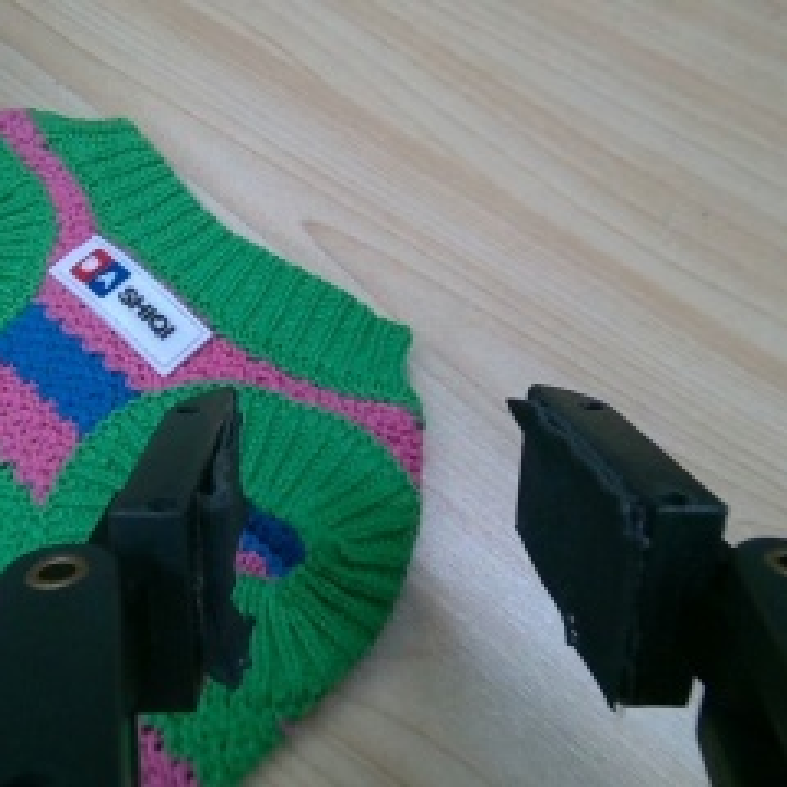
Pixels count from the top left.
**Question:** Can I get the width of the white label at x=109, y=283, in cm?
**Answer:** 1.4 centimeters

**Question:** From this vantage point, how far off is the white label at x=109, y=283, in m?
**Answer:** 0.155 meters

